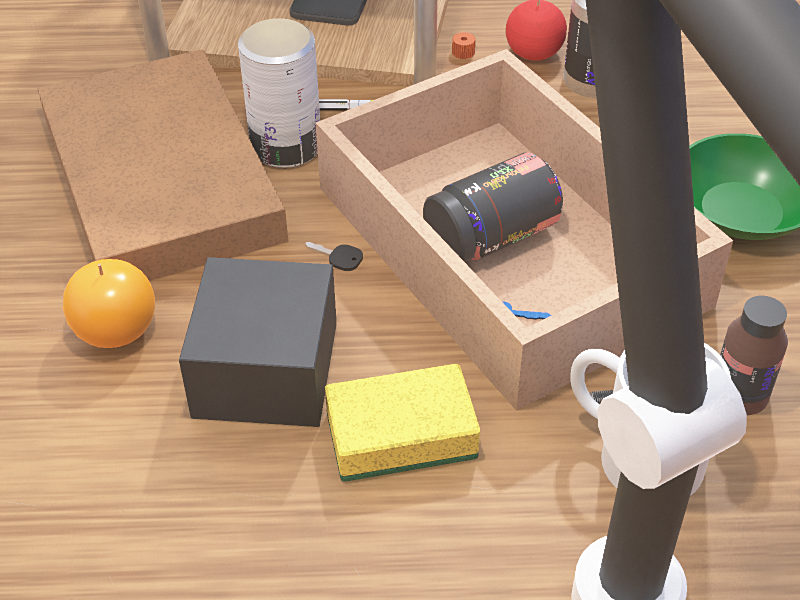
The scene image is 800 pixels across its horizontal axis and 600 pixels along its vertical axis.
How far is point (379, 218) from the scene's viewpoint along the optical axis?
3.318 feet

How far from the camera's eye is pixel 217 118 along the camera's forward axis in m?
1.112

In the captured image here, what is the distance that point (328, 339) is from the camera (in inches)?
37.05

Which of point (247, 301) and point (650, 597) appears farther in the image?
point (247, 301)

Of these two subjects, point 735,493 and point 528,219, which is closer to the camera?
point 735,493

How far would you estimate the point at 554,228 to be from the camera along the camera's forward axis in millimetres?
1062

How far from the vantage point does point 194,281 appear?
102.5cm

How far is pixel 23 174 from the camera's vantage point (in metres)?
1.120

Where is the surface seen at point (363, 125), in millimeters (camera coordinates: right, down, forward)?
(-32, -151, 1066)

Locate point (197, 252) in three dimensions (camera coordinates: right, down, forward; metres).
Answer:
(-0.169, -0.040, 1.024)

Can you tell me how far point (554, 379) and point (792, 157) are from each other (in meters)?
0.473

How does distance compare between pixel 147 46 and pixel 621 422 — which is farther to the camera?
pixel 147 46

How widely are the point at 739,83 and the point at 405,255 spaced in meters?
0.530

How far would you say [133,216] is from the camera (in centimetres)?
102.3

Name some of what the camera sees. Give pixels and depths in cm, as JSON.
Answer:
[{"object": "jar", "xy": [496, 206], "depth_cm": 99.4}, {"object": "key", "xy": [340, 255], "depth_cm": 104.0}]

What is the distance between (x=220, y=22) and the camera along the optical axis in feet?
4.131

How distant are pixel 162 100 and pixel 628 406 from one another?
63.8 cm

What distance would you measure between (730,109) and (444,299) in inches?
15.79
